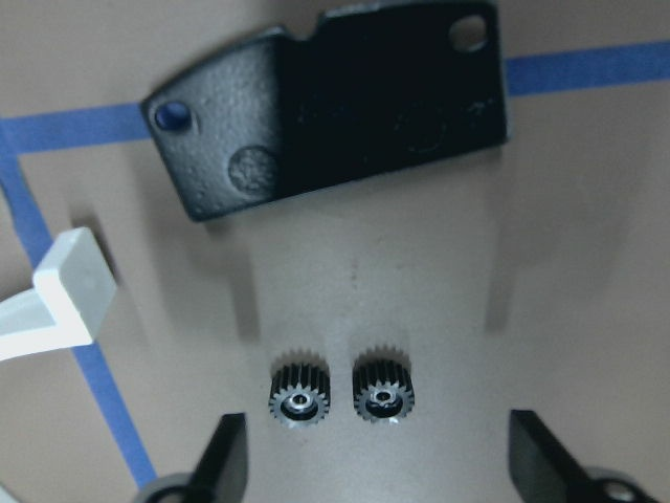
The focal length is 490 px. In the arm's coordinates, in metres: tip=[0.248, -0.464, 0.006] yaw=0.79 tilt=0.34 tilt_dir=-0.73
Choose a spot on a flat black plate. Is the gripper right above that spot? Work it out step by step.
Flat black plate: at (335, 105)
Spot straight below the gripper: (372, 402)
Offset right in the picture ~ -0.010 m
Offset up in the picture ~ 0.103 m
Picture right, in the arm's axes = (cos(yaw), sin(yaw)) = (cos(0.79), sin(0.79)) = (0.704, 0.710)
Picture up, in the arm's axes = (-sin(yaw), cos(yaw)) = (-0.710, 0.704)
Move = offset right * picture right + offset up * picture up = -0.010 * (0.704, 0.710) + 0.103 * (-0.710, 0.704) = (-0.080, 0.065) m
Goal = tip + move = (0.248, -0.464) + (-0.080, 0.065) = (0.168, -0.399) m
Length of the move = sqrt((-0.080)**2 + 0.065**2) = 0.103 m
Lined up (within 0.02 m)? 0.103 >= 0.02, so no
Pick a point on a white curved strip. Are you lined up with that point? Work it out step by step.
White curved strip: at (63, 304)
Spot straight below the gripper: (372, 402)
Offset right in the picture ~ -0.083 m
Offset up in the picture ~ 0.056 m
Picture right, in the arm's axes = (cos(yaw), sin(yaw)) = (cos(0.79), sin(0.79)) = (0.704, 0.710)
Picture up, in the arm's axes = (-sin(yaw), cos(yaw)) = (-0.710, 0.704)
Move = offset right * picture right + offset up * picture up = -0.083 * (0.704, 0.710) + 0.056 * (-0.710, 0.704) = (-0.098, -0.020) m
Goal = tip + move = (0.248, -0.464) + (-0.098, -0.020) = (0.150, -0.484) m
Length of the move = sqrt((-0.098)**2 + (-0.020)**2) = 0.100 m
Lined up (within 0.02 m)? 0.100 >= 0.02, so no
